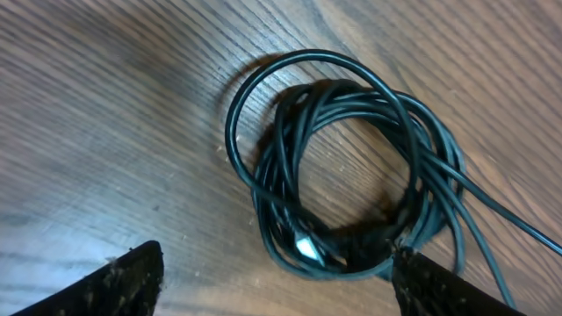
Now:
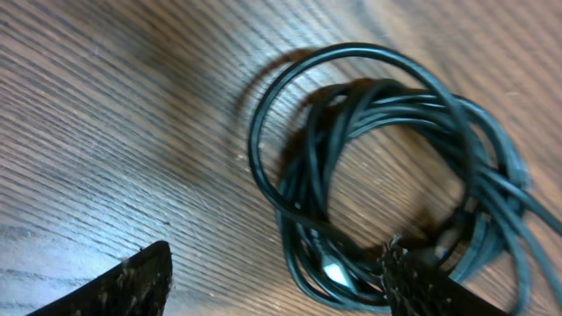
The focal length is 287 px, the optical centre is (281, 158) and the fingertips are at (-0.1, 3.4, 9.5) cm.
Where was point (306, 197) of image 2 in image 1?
[278, 182]
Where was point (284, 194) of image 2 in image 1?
[260, 180]
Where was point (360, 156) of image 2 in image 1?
[325, 147]
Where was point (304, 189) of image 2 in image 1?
[276, 175]
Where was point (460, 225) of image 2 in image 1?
[411, 203]
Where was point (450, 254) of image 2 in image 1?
[404, 227]
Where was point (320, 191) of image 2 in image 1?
[289, 175]
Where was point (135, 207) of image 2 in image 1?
[127, 195]
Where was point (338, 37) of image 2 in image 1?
[301, 44]
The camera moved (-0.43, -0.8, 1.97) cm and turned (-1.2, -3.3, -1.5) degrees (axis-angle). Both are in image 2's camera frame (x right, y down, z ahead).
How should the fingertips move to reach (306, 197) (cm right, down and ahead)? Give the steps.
Match in image 1: (278, 182)
Lens distortion: small
With the camera's turn undone = (278, 182) rotated by (1.2, 3.3, 1.5) degrees = (294, 176)
Shift in y = 176 - 197 = -21 px
Pixels from centre = 176 - 158 = 18 px
Depth = (focal length * move down - pixels from centre * move ahead) / shift = (287 * (-0.8) - 18 * 1.97) / (-21) = (-229.6 - 35.46) / (-21) = -265.06 / (-21) = 12.6 cm
Right of the camera = (x - centre x) * depth / focal length = (306 - 281) * 12.6 / 287 = 1.1 cm
Down from the camera = (y - centre y) * depth / focal length = (197 - 158) * 12.6 / 287 = 1.7 cm
Offset = (right, down, depth) - fingertips = (1.1, 1.7, 12.6) - (-0.1, 3.4, 9.5) = (1.2, -1.7, 3.1) cm
Between the fingers? no
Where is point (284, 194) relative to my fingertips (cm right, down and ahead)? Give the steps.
Match in image 1: (260, 180)
Lens distortion: small
With the camera's turn undone = (260, 180) rotated by (1.2, 3.3, 1.5) degrees = (276, 174)
Shift in y = 174 - 194 = -20 px
Pixels from centre = 174 - 158 = 16 px
Depth = (focal length * move down - pixels from centre * move ahead) / shift = (287 * (-0.8) - 16 * 1.97) / (-20) = (-229.6 - 31.52) / (-20) = -261.12 / (-20) = 13.1 cm
Right of the camera = (x - centre x) * depth / focal length = (284 - 281) * 13.1 / 287 = 0.1 cm
Down from the camera = (y - centre y) * depth / focal length = (194 - 158) * 13.1 / 287 = 1.6 cm
Offset = (right, down, depth) - fingertips = (0.1, 1.6, 13.1) - (-0.1, 3.4, 9.5) = (0.2, -1.8, 3.6) cm
Between the fingers? no
